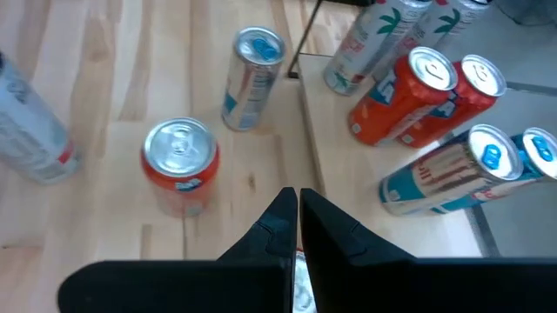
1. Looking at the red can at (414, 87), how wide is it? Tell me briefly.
Roughly 57 mm.
